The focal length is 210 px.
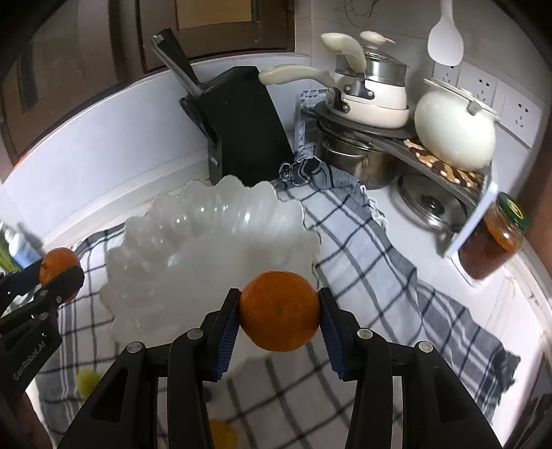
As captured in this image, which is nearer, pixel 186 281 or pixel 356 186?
pixel 186 281

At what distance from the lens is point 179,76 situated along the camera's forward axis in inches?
8.05

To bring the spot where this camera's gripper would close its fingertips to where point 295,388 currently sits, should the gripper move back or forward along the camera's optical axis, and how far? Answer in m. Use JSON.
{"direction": "forward", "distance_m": 0.063}

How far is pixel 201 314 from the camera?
0.244 metres

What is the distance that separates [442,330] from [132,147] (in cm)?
60.6

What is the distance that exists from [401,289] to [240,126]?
0.342 metres

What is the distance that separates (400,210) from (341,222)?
0.147 meters

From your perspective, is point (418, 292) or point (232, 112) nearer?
point (418, 292)

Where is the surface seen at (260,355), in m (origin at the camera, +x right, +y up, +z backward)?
(-0.016, -0.102, -0.165)

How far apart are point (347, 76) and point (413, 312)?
385mm

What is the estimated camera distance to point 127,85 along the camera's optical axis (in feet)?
0.831

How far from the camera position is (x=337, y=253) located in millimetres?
307

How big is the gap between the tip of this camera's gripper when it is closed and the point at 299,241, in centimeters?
14.0

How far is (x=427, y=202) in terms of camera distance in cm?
33.9

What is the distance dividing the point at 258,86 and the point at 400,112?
250mm

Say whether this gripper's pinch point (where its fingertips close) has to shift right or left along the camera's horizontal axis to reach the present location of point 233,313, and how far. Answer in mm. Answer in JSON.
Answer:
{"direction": "left", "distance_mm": 23}

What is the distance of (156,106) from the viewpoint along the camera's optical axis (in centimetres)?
29.4

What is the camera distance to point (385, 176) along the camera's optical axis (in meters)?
0.389

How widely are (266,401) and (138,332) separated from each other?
16.4 cm

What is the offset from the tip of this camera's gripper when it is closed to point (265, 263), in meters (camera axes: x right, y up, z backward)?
(-0.020, 0.002, -0.157)

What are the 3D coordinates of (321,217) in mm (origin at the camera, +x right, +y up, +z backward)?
(72, 34, -356)

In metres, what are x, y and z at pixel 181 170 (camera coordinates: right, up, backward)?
(-0.210, 0.143, -0.407)

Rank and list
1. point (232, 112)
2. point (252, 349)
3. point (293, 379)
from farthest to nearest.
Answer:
point (232, 112) → point (293, 379) → point (252, 349)

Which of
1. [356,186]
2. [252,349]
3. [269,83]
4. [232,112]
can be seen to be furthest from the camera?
[356,186]

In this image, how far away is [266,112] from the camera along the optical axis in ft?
1.013

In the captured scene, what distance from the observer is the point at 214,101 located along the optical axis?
0.252 meters

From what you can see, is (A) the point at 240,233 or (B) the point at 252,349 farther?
(A) the point at 240,233
